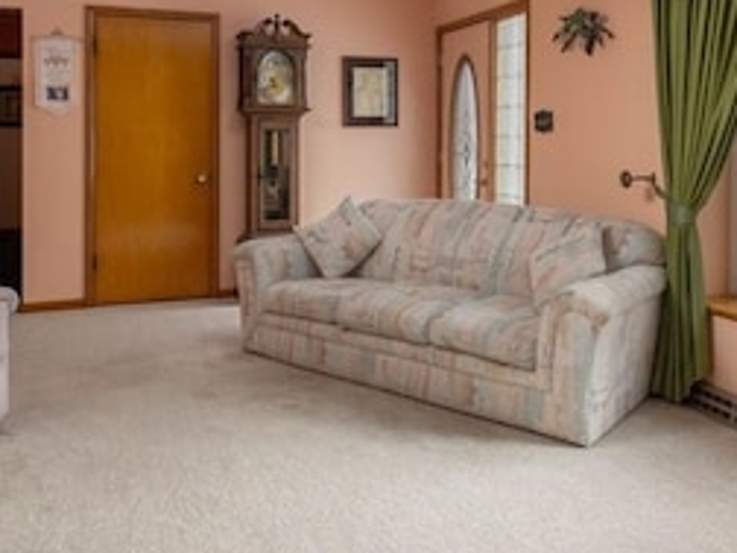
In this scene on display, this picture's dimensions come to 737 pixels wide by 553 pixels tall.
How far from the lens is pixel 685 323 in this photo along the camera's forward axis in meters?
3.83

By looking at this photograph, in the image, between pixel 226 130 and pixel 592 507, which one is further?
pixel 226 130

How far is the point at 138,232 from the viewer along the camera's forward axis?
651 cm

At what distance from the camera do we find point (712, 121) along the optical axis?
3593mm

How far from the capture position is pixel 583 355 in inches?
135

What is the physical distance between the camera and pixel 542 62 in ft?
16.9

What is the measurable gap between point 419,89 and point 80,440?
13.6 ft

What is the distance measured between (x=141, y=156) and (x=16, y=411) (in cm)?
267

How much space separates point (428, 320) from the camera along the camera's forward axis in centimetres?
405

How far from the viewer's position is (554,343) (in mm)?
3487

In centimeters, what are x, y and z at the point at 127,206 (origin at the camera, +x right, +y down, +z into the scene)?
(-170, -55, 644)

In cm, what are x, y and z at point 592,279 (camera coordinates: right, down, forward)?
(98, 0, 368)

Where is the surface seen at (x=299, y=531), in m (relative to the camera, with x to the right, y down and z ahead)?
(-0.19, 0.77, 2.89)

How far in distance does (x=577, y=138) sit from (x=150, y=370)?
8.64 feet

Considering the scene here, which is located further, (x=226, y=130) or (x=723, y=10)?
(x=226, y=130)

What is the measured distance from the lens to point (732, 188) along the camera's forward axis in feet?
12.8

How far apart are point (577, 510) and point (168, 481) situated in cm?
145

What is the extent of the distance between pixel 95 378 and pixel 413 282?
5.56ft

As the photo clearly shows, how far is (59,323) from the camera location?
5.95 m

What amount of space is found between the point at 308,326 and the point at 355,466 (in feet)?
4.62
